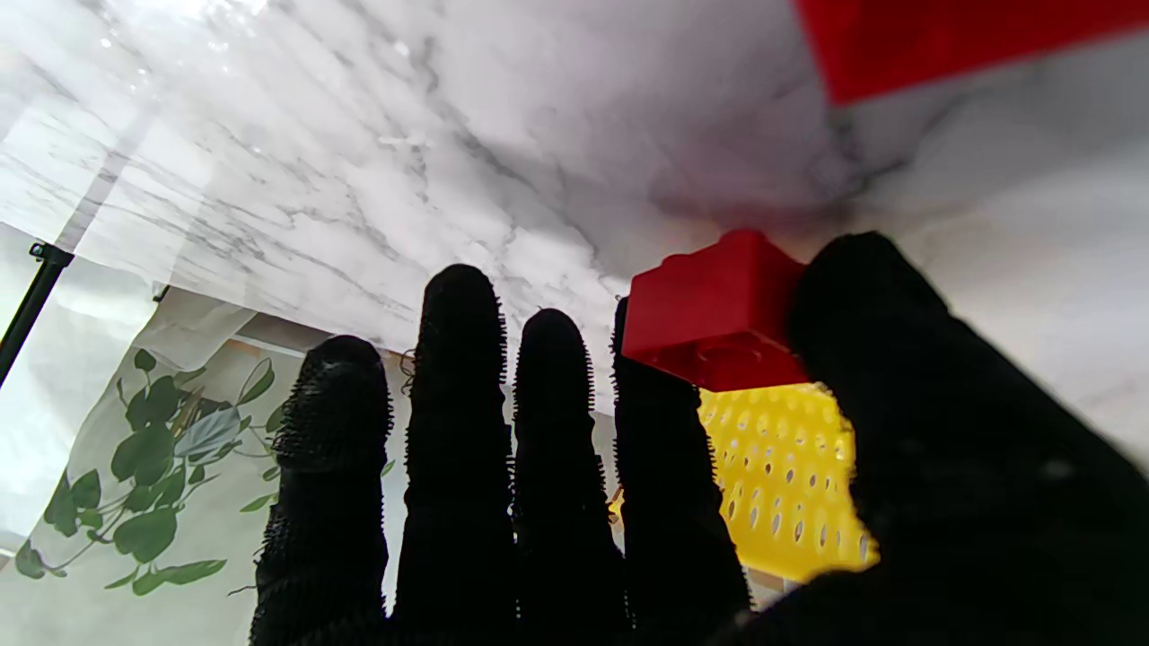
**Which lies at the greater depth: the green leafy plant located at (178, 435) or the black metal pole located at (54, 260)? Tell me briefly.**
The green leafy plant is the farther one.

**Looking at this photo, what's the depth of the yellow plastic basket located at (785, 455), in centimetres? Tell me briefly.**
The yellow plastic basket located at (785, 455) sits about 17.3 centimetres away.

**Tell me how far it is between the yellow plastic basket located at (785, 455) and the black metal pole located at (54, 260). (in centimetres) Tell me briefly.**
roughly 77.4 centimetres

